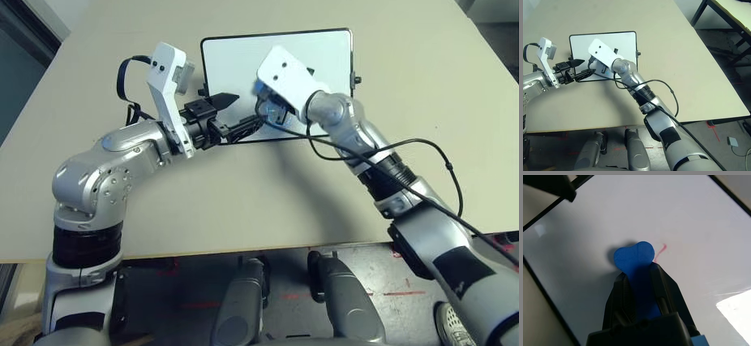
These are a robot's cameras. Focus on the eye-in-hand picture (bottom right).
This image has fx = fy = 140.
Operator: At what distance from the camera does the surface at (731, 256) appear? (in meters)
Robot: 0.159 m.
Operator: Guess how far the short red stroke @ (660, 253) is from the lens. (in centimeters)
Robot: 16.5 cm.
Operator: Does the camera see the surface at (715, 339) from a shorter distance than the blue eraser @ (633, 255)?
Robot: Nope.
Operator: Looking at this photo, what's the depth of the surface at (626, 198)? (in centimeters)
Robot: 17.0 cm.
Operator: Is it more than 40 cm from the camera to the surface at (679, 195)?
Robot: Nope.
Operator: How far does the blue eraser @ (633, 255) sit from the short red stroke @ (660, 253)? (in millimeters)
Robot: 51 mm.
